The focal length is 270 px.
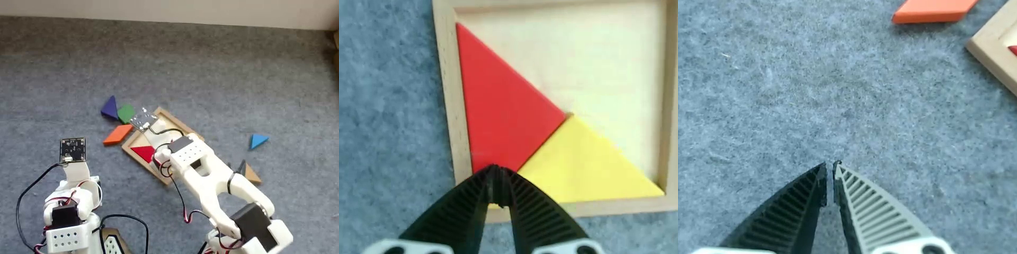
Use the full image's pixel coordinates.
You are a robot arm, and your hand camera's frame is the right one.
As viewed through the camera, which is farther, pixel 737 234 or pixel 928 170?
pixel 928 170

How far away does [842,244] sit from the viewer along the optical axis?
0.431 ft

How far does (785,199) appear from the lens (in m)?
0.101

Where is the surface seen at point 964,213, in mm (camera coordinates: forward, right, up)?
(131, 56, -42)

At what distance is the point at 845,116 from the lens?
0.446ft

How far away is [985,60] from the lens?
0.133 metres

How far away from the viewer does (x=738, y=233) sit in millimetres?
82

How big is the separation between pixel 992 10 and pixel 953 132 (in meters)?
0.065

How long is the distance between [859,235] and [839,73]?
0.083 metres

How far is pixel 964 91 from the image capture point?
13.6 cm

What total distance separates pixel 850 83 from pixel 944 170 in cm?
6.3

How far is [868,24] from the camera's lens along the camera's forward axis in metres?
0.140

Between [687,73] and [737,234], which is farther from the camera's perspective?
[687,73]

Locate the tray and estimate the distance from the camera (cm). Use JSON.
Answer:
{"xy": [998, 43], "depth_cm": 12.9}

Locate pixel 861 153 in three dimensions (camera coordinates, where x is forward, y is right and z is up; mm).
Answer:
(134, 7, -13)

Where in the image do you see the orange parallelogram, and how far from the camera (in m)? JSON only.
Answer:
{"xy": [936, 3], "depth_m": 0.129}

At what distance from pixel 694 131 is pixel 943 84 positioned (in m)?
0.129

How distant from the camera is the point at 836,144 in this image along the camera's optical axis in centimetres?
13.5
